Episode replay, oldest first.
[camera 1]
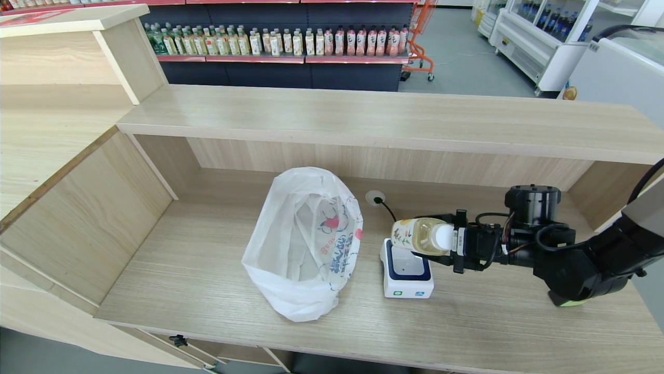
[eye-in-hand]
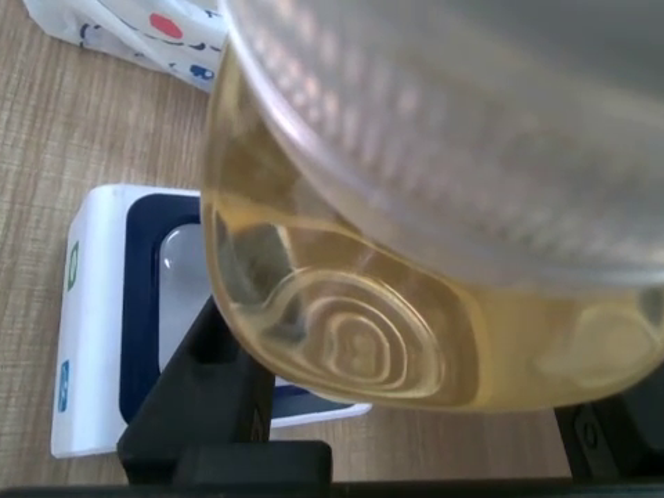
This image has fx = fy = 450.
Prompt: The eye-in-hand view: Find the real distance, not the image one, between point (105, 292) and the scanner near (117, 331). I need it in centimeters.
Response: Roughly 1.4 cm.

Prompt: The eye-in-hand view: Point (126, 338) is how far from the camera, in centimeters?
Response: Roughly 15.4 cm.

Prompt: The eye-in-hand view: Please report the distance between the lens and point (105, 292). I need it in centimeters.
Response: Roughly 15.8 cm.

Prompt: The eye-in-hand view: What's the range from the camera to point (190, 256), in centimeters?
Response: Roughly 17.3 cm.

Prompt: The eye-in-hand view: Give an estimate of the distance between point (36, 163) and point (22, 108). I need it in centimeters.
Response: Roughly 2.8 cm.

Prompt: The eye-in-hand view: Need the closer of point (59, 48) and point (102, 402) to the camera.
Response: Point (102, 402).

